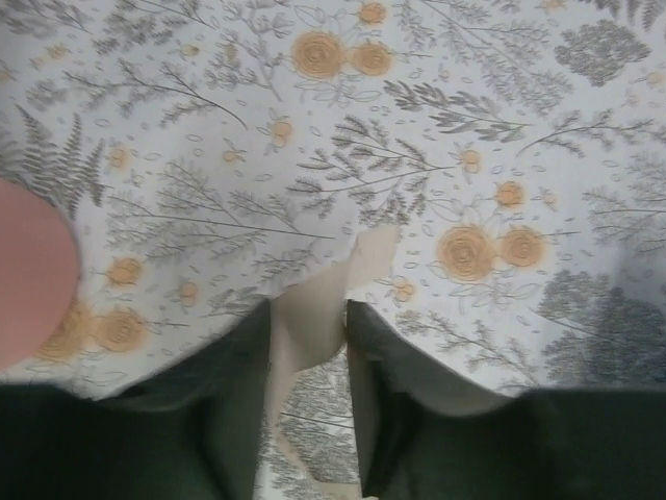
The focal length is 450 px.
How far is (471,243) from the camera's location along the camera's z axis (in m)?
0.316

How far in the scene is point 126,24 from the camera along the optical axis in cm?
32.8

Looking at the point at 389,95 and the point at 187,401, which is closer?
the point at 187,401

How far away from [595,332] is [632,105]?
0.581 feet

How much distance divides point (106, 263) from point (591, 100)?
0.373 metres

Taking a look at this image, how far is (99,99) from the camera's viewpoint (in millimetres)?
315

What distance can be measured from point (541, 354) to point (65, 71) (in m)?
0.392

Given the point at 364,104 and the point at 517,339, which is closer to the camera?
the point at 517,339

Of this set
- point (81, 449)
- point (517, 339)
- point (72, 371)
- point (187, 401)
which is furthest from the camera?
point (517, 339)

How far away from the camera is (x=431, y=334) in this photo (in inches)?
11.88

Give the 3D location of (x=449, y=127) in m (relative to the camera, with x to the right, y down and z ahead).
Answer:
(0.085, -0.090, 0.332)

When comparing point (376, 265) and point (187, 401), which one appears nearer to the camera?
point (187, 401)

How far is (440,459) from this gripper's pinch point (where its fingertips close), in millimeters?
104

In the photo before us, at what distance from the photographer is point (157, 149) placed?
0.311m

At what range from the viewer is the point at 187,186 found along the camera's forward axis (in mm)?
308

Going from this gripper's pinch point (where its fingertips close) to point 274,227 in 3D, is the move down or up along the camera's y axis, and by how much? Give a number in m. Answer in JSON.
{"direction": "up", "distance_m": 0.036}

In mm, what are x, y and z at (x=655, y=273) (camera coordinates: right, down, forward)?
(228, 17, 323)

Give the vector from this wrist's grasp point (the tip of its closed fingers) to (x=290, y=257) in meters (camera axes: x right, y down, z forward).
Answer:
(-0.021, -0.015, 0.155)

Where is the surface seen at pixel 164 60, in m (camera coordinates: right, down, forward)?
(-0.124, -0.139, 0.325)

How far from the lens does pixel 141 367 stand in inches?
11.12

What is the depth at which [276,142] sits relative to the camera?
319 mm

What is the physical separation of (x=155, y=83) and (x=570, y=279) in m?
0.327

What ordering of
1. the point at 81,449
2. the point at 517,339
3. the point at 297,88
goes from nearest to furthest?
the point at 81,449, the point at 517,339, the point at 297,88

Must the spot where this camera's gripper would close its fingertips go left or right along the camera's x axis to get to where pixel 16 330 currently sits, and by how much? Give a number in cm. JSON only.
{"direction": "left", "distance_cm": 16.8}

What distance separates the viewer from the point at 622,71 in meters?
0.353

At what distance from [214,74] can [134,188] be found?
10.2 centimetres

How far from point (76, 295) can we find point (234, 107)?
0.554ft
